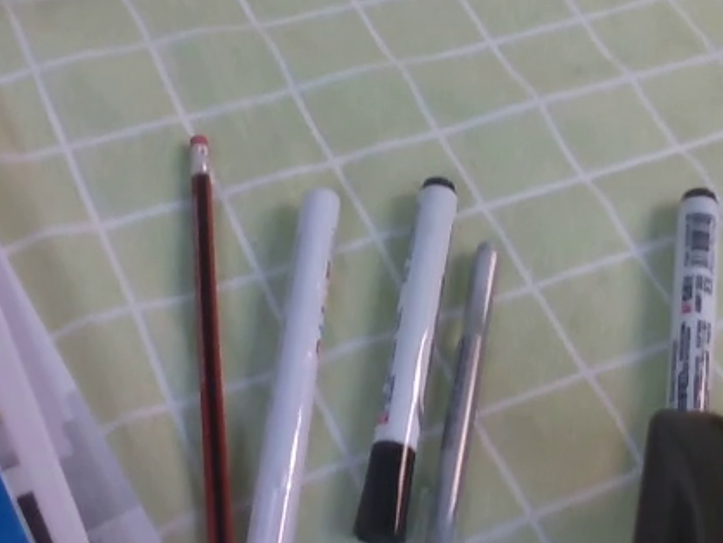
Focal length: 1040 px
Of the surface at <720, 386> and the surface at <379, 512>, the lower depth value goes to the surface at <379, 512>.
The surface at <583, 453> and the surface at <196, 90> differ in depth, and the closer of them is the surface at <583, 453>.
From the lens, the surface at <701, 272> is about 400 millimetres away.
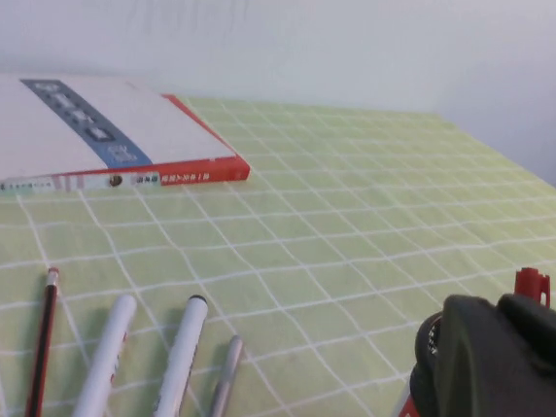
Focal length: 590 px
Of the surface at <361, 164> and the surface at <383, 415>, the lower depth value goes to the surface at <383, 415>.
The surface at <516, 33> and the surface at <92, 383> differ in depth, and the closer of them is the surface at <92, 383>.
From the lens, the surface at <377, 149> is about 777 millimetres away.
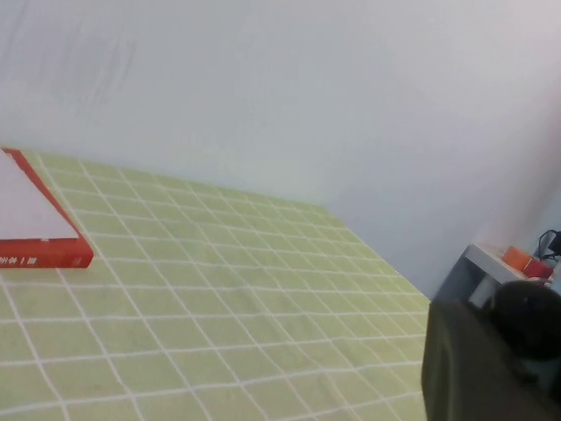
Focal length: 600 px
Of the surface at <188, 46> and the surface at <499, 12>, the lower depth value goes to the surface at <188, 46>.
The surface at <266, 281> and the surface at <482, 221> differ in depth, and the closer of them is the surface at <266, 281>.
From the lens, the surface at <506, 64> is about 1064 millimetres away.
